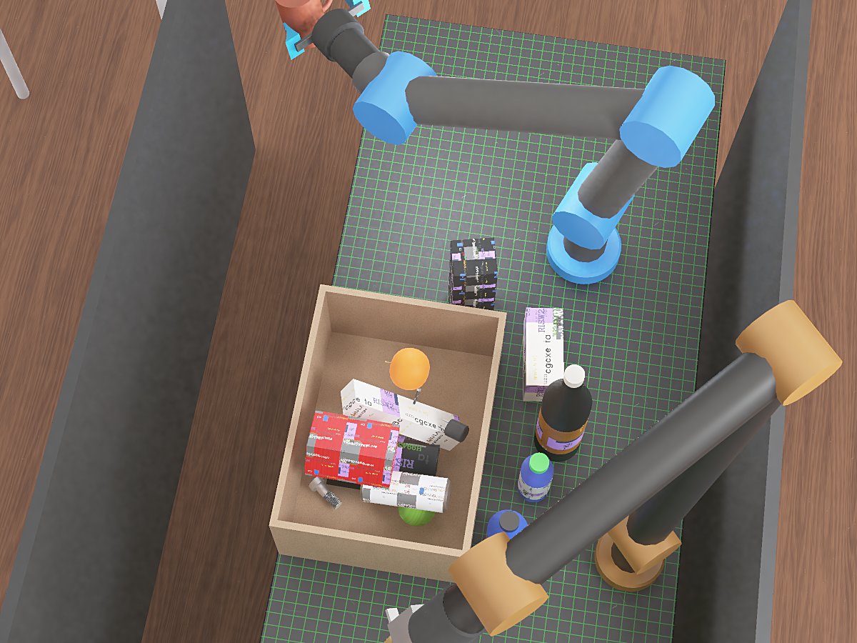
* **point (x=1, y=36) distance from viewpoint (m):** 3.17
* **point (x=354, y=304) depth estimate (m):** 2.37
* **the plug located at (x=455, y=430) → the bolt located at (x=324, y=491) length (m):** 0.24
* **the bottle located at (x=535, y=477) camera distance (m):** 2.28
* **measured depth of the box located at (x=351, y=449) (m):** 2.20
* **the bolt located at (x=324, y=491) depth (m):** 2.36
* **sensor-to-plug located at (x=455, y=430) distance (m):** 2.30
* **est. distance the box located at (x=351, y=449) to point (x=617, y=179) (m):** 0.57
